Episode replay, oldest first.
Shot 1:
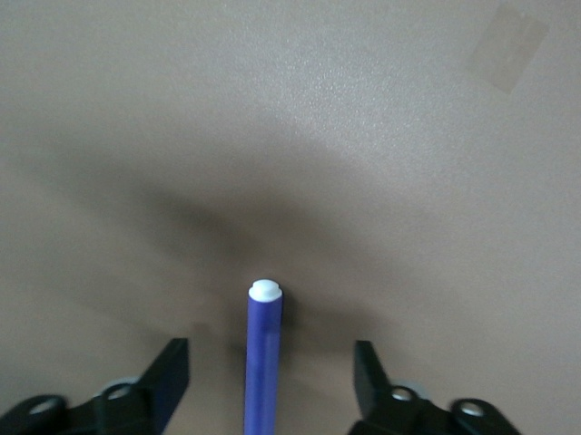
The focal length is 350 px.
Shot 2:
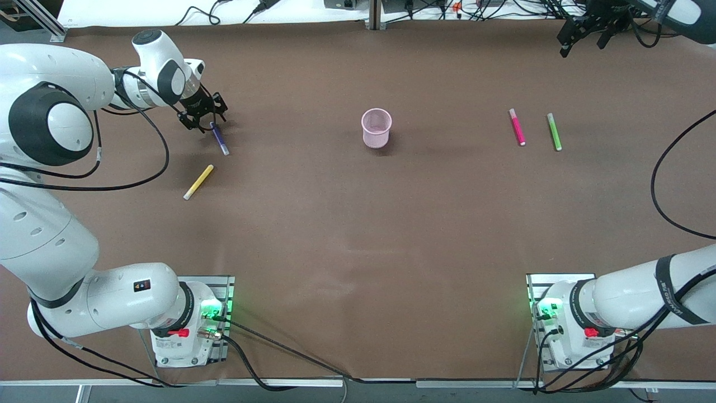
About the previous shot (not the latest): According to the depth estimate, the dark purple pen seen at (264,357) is 157 millimeters from the camera.
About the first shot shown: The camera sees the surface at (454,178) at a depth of 151 millimeters.
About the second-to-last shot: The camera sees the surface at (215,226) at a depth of 156 millimeters.
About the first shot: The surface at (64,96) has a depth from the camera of 143 millimeters.
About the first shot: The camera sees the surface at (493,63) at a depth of 140 millimeters.
